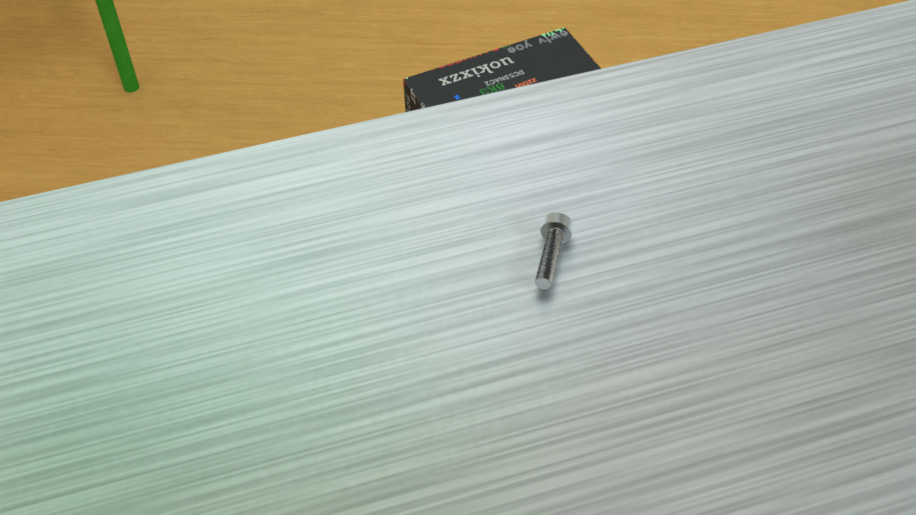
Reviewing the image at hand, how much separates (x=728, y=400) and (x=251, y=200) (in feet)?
0.416

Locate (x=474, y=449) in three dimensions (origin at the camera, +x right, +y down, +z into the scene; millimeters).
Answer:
(4, 40, 232)

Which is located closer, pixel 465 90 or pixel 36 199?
pixel 36 199

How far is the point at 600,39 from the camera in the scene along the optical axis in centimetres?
207.3

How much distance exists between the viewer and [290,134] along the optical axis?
192.0 centimetres

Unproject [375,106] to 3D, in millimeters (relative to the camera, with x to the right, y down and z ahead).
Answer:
(-146, -266, 1963)

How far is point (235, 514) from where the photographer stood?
0.732 ft

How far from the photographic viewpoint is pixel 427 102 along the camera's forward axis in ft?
1.271

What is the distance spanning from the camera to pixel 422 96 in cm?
38.9

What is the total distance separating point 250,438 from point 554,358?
68 mm

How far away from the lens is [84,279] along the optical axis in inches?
10.43

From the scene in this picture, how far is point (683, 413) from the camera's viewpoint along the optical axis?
0.775 ft

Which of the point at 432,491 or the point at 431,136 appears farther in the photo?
the point at 431,136

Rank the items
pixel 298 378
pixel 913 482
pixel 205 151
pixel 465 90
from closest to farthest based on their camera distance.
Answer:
1. pixel 913 482
2. pixel 298 378
3. pixel 465 90
4. pixel 205 151

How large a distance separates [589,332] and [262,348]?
7.4 centimetres

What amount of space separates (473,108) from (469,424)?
101 mm

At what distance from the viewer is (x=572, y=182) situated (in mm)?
283
